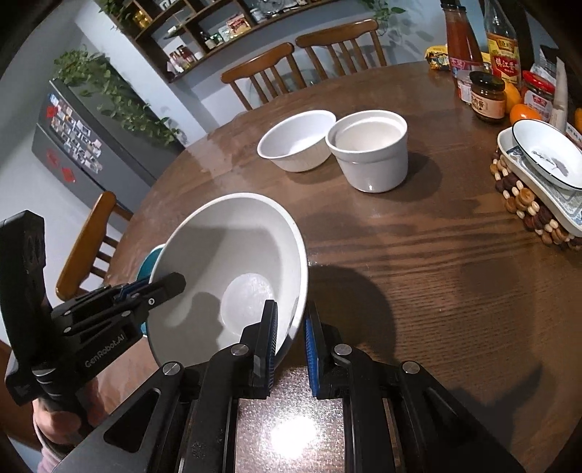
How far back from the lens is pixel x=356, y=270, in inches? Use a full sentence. From the lens, pixel x=356, y=270 is about 7.4 inches away.
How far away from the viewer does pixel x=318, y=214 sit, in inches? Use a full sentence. From the viewpoint of this photo, pixel x=318, y=214 is 9.6 inches away.
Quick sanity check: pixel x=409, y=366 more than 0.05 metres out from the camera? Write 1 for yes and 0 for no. 1
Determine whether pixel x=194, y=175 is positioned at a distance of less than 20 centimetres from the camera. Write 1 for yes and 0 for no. 0
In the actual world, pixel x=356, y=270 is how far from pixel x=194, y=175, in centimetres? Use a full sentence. Taking depth into account, pixel x=356, y=270 and pixel x=194, y=175 are 46.2 centimetres apart.
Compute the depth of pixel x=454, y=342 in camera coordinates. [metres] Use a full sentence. From where the picture was taken, pixel x=454, y=342 is about 0.119 metres away.
